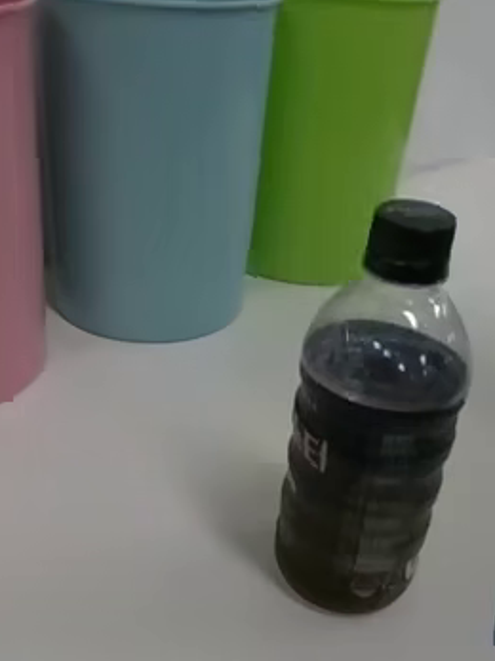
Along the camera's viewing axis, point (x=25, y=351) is 46.8 centimeters out.
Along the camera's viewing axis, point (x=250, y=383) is 51.0 centimeters out.
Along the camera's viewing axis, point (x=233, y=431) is 46.0 centimeters out.
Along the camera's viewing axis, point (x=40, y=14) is 45.7 centimeters out.
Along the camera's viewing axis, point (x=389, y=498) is 29.7 centimeters out.
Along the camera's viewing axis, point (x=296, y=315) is 60.0 centimeters out.
